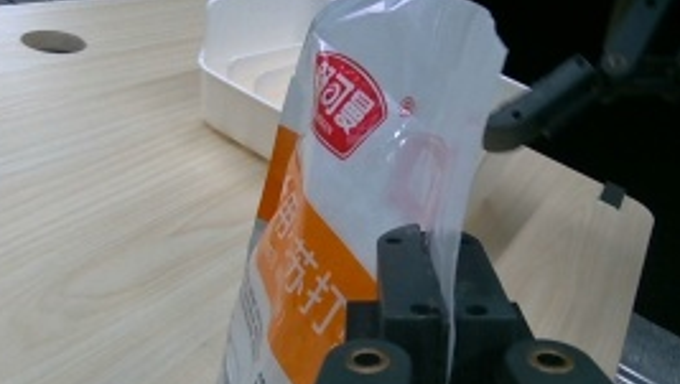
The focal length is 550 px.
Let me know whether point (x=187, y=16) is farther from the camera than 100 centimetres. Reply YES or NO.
NO
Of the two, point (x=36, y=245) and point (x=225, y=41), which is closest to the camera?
Point (x=36, y=245)
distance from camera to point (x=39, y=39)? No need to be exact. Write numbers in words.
Forty-nine centimetres
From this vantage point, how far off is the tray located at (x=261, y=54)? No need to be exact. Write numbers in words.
Forty-one centimetres
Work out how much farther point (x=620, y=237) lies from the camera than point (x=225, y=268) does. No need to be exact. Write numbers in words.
Thirteen centimetres
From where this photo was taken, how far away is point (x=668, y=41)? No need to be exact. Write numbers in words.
Nineteen centimetres
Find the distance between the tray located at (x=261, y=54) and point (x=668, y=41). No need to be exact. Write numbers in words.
Twenty-nine centimetres
